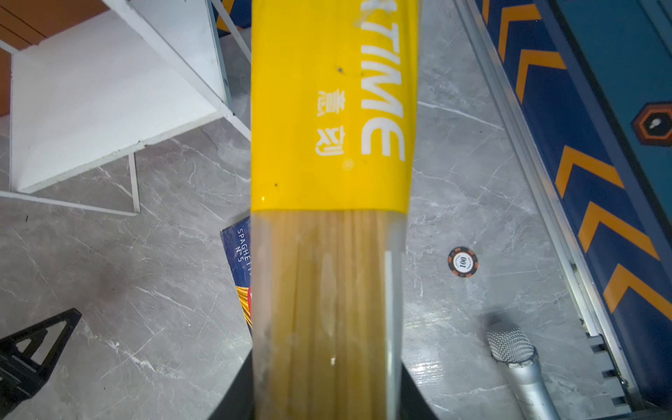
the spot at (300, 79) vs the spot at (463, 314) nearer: the spot at (300, 79)
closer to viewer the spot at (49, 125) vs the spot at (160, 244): the spot at (49, 125)
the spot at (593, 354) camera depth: 12.0 in
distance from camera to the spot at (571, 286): 12.7 in
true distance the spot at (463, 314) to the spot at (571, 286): 5.8 in
